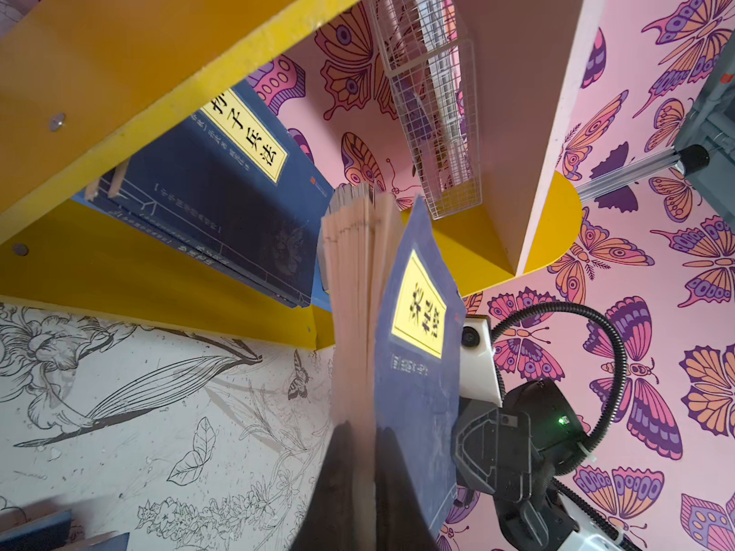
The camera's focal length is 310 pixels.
Compared to the spot at pixel 310,291, how much farther from the lens is the spot at pixel 567,152? A rough figure will do. Use a full sentence.
=> Taking the spot at pixel 310,291 as the reference, the spot at pixel 567,152 is farther away by 0.44 m.
How far apart, point to point, are the spot at pixel 310,291 and the spot at pixel 567,152? A rough figure will do. Use a full sentence.
=> A straight line from the spot at pixel 310,291 to the spot at pixel 567,152 would be 0.76 m long.
Tell me the distance from the viewpoint to the spot at pixel 442,199. A rough figure will do. Use a full sentence.
=> Along the camera's viewing axis, the spot at pixel 442,199 is 0.50 m out.
Between the spot at pixel 605,97 and the spot at pixel 131,222, which is nearer the lens? Use a full sentence.
=> Of the spot at pixel 131,222 and the spot at pixel 605,97, the one in front from the camera's view is the spot at pixel 131,222.
From the camera's point of view, which is nearer: the spot at pixel 253,250 or the spot at pixel 590,271? Use a full sentence.
=> Comparing the spot at pixel 253,250 with the spot at pixel 590,271, the nearer to the camera is the spot at pixel 253,250.
Quick check: how far is the spot at pixel 605,97 from the spot at pixel 131,222? A rough figure will do. Use a full sentence.
=> The direct distance between the spot at pixel 605,97 and the spot at pixel 131,222 works out to 0.85 m.
